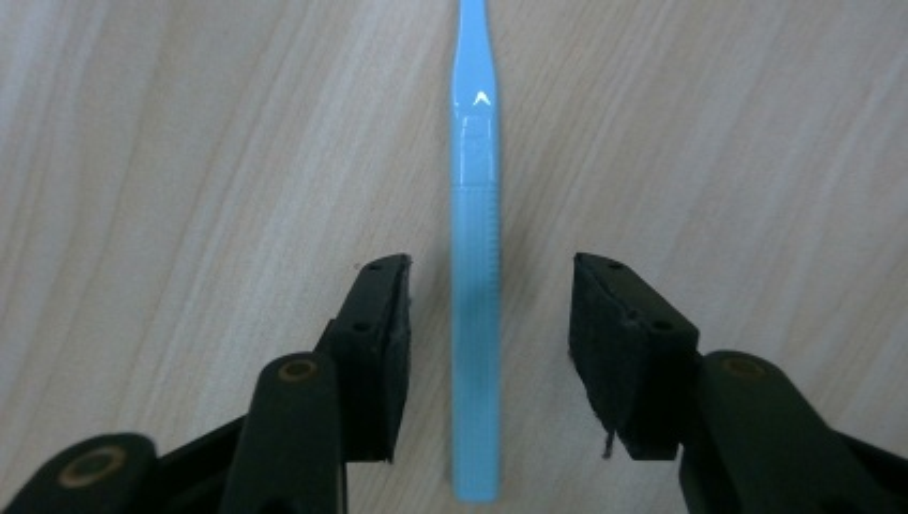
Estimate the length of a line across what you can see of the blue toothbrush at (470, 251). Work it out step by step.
True size ≈ 1.3 cm
Endpoints: (450, 251), (500, 251)
Size in the image = 500 − 450 = 50 px
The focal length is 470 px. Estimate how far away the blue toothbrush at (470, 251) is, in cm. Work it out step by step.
Depth = focal length × true size ÷ size in the image = 470 × 1.3 ÷ 50 = 12.2 cm
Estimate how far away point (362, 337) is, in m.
0.07
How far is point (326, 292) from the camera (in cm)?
13.3
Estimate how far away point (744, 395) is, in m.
0.06
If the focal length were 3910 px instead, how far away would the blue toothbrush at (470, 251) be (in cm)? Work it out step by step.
Depth = focal length × true size ÷ size in the image = 3910 × 1.3 ÷ 50 = 101.7 cm
